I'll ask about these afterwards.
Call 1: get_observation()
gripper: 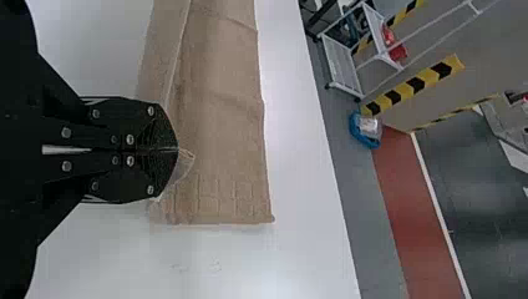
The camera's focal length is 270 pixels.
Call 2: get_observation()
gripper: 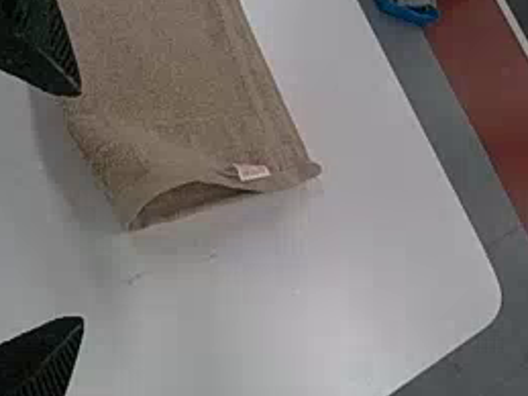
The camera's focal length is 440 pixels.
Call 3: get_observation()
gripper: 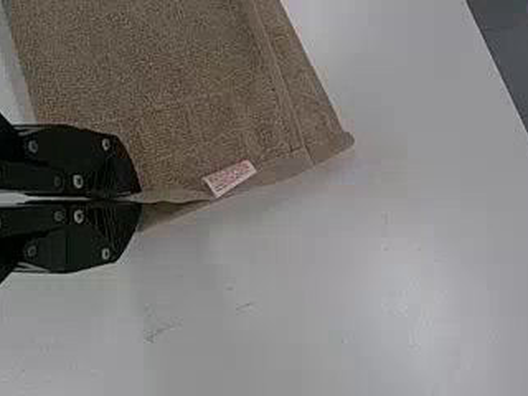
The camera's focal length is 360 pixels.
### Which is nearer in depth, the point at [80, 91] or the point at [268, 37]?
Comparing the point at [80, 91] and the point at [268, 37], the smaller distance from the camera belongs to the point at [80, 91].

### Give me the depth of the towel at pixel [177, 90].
In this image, the depth of the towel at pixel [177, 90] is roughly 0.23 meters.

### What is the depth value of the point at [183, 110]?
From where the picture was taken, the point at [183, 110] is about 0.22 meters away.

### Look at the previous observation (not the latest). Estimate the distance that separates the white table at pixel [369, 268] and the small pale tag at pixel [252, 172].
The vector from the white table at pixel [369, 268] to the small pale tag at pixel [252, 172] has a length of 0.12 meters.

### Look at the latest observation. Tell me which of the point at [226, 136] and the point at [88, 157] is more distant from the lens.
Of the point at [226, 136] and the point at [88, 157], the one farther from the camera is the point at [226, 136].

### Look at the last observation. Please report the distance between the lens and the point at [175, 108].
The point at [175, 108] is at a depth of 0.22 meters.

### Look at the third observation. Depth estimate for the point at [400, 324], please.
The depth at the point at [400, 324] is 0.23 meters.

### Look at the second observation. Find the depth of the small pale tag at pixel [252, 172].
Looking through the camera, the small pale tag at pixel [252, 172] is about 0.32 meters away.

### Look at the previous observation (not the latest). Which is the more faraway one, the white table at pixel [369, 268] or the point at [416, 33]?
Of the white table at pixel [369, 268] and the point at [416, 33], the camera is farther from the point at [416, 33].

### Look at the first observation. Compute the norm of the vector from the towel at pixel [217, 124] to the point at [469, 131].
The direct distance between the towel at pixel [217, 124] and the point at [469, 131] works out to 5.15 meters.

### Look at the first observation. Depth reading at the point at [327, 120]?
In camera coordinates, the point at [327, 120] has a depth of 2.07 meters.

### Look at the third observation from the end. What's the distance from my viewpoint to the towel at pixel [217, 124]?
In camera coordinates, the towel at pixel [217, 124] has a depth of 0.42 meters.

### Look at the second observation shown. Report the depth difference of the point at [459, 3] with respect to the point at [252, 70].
The point at [459, 3] sits deeper in the scene than the point at [252, 70], by 2.02 meters.

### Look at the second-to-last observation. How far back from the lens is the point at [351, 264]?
The point at [351, 264] sits 0.35 meters from the camera.

